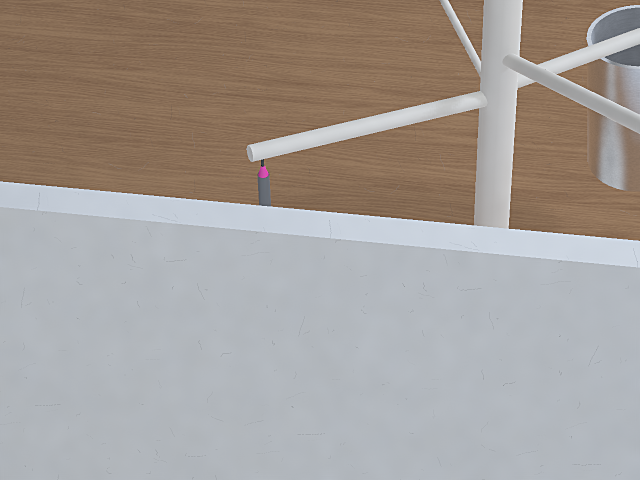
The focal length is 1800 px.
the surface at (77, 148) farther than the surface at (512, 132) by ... 254 mm
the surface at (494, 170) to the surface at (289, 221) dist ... 316 mm
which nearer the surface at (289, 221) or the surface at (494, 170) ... The surface at (289, 221)
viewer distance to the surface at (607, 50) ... 1191 mm
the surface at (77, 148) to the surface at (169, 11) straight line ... 201 mm
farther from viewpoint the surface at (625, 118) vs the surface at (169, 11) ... The surface at (169, 11)
